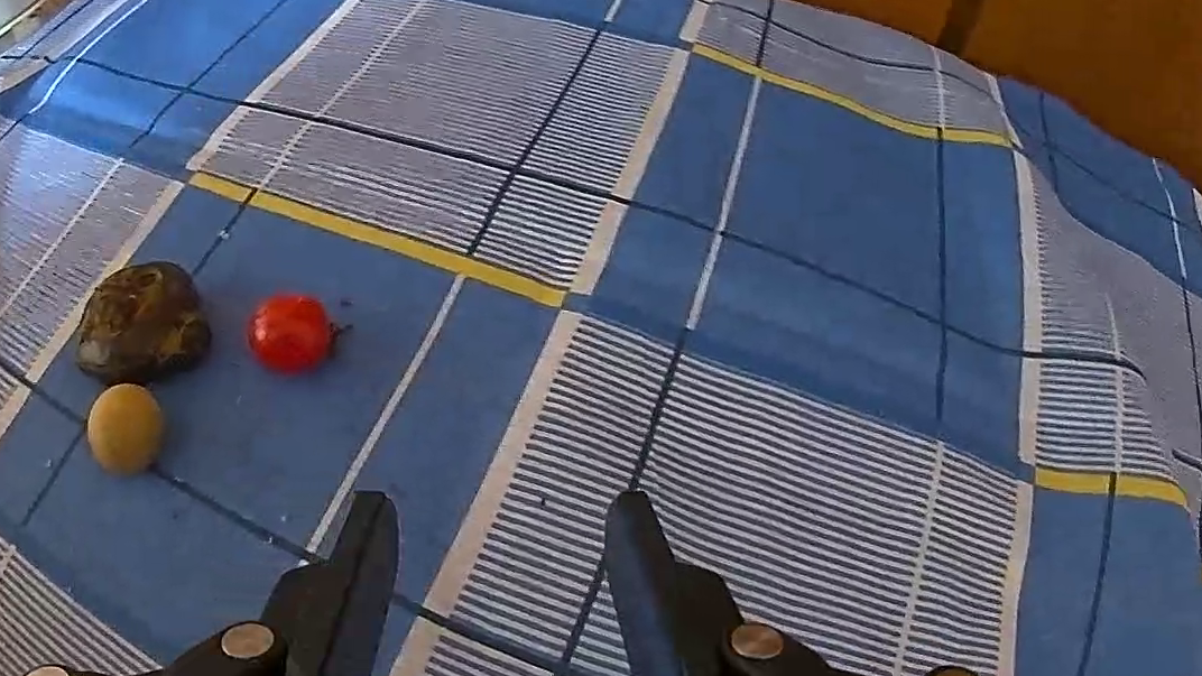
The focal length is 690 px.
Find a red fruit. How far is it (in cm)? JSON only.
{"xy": [292, 331], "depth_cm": 20.6}
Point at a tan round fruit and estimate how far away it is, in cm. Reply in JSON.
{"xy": [126, 429], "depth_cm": 18.7}
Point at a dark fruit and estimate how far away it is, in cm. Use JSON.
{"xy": [142, 323], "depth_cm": 20.4}
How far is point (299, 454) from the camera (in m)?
0.202
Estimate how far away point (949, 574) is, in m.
0.170
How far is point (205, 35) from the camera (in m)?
0.327
